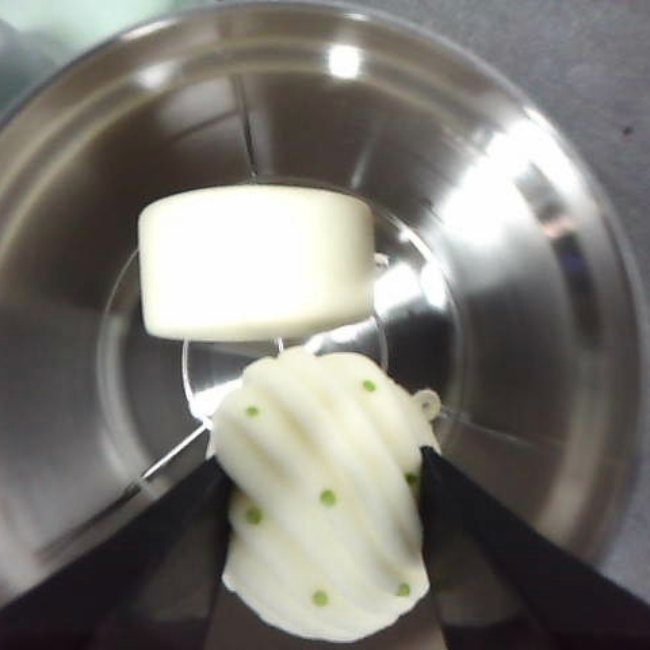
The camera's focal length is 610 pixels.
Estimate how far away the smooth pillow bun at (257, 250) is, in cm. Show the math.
Physical size ≈ 3.5 cm
Edge pixels: (254, 183), (262, 340)
Size in pixels = √((262 - 254)² + (340 - 183)²) = 157 px
Depth = focal length · physical size / size in pixels = 610 · 3.5 / 157 = 13.6 cm
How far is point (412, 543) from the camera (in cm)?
11.0
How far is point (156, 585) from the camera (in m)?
0.081
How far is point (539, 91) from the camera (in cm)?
28.7
